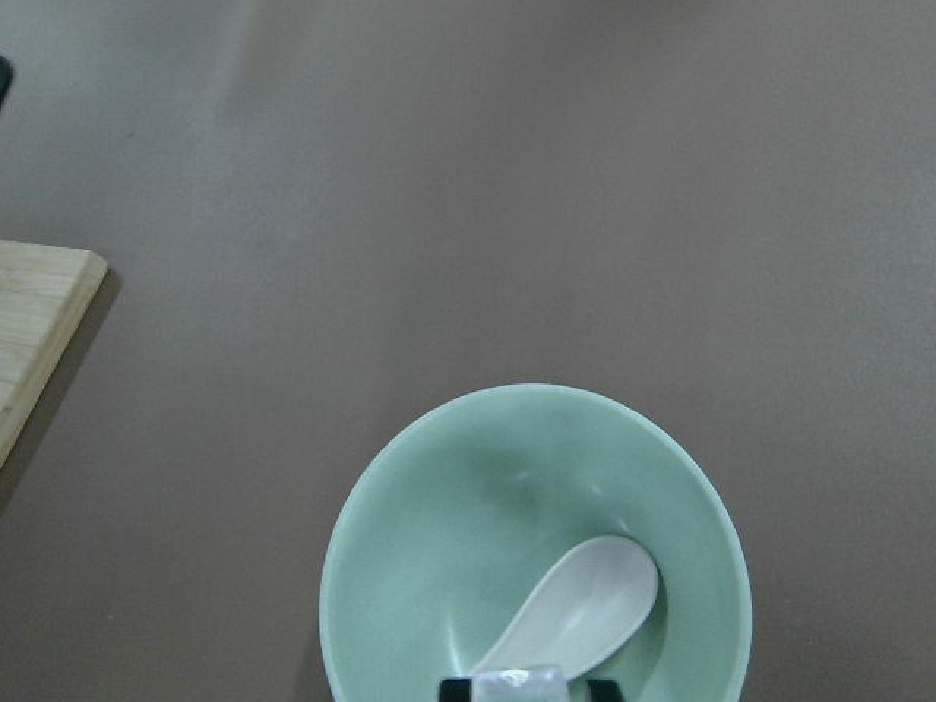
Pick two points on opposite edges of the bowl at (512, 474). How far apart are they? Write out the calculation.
Physical span ≈ 13.2 cm
Edge pixels: (329, 543), (739, 543)
Span in the image = 739 − 329 = 410 px
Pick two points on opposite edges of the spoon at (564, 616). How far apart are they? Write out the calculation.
Physical span ≈ 3.5 cm
Edge pixels: (532, 589), (609, 654)
Span in the image = √((609 − 532)² + (654 − 589)²) = 101 px
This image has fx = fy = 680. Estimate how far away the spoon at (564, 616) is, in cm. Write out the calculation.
Depth = focal length × physical span ÷ span in the image = 680 × 3.5 ÷ 101 = 23.6 cm
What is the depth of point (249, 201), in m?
0.401
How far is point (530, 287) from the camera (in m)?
0.324
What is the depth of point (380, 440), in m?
0.309
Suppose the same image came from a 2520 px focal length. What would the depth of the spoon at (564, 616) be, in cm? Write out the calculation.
Depth = focal length × physical span ÷ span in the image = 2520 × 3.5 ÷ 101 = 87.3 cm
